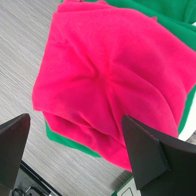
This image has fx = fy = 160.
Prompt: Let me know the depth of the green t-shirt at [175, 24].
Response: 6.7 in

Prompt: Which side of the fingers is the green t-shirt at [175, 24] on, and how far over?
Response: 4.2 in right

